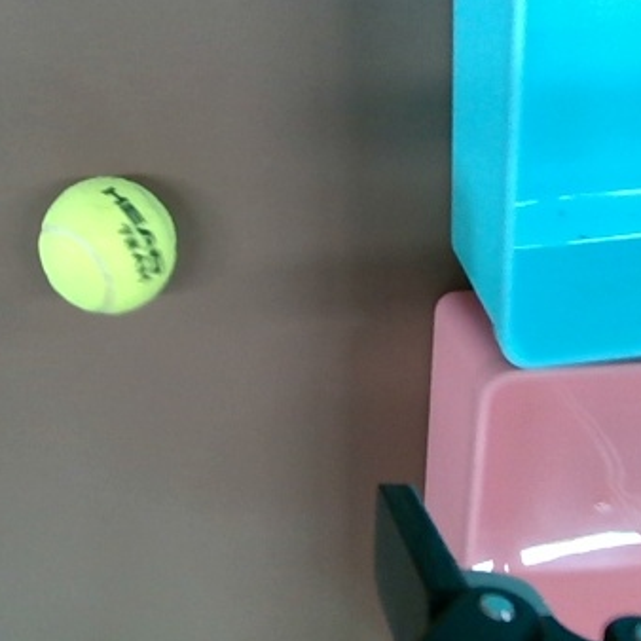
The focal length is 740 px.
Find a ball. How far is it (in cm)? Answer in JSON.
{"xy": [109, 245], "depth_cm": 32.8}
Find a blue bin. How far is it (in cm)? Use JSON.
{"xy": [628, 289], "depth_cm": 35.2}
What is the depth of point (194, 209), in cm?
39.0
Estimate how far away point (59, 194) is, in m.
0.387
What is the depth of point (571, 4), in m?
0.356
